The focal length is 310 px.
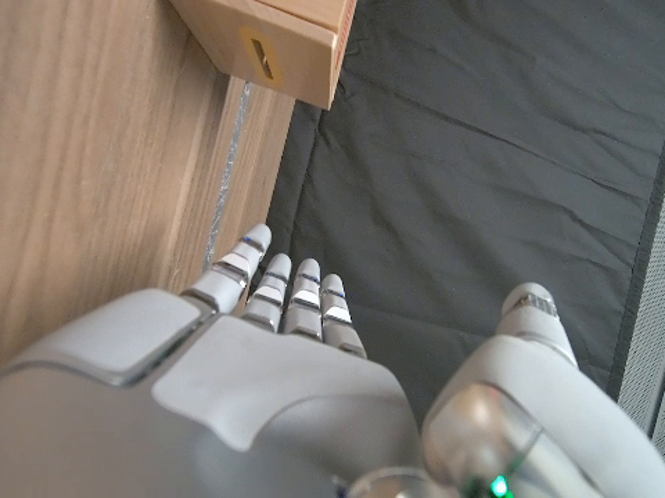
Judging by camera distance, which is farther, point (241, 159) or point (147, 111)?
point (241, 159)

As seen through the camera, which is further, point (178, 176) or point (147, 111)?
point (178, 176)

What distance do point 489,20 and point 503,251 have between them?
1.440 feet

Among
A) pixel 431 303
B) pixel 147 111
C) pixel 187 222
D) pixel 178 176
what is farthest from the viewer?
pixel 431 303

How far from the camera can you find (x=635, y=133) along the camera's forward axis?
0.66m

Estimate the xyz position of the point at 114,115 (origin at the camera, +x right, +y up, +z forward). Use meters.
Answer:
(-0.099, 0.056, 0.146)

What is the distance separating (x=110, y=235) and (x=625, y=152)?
0.92 metres

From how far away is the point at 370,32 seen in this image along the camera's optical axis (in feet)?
1.99

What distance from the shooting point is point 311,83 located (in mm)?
204

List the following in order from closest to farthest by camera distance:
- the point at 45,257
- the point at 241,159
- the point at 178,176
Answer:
the point at 45,257 → the point at 178,176 → the point at 241,159

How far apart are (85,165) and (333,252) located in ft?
1.53

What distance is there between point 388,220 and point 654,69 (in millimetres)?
683

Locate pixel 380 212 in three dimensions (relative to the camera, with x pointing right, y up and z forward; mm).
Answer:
(94, 65, 599)

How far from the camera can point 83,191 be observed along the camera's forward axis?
0.454 feet

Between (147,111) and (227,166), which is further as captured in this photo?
(227,166)

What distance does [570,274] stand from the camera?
636 mm

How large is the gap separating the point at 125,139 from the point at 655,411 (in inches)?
68.84

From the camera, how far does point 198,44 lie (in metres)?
0.20

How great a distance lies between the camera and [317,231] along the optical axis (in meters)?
0.59

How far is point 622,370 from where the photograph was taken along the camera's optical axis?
644 mm

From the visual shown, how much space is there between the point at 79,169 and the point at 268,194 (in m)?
0.40

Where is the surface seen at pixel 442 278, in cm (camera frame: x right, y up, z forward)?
(22.2, -5.6, 60.8)

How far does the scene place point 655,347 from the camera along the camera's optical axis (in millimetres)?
1147
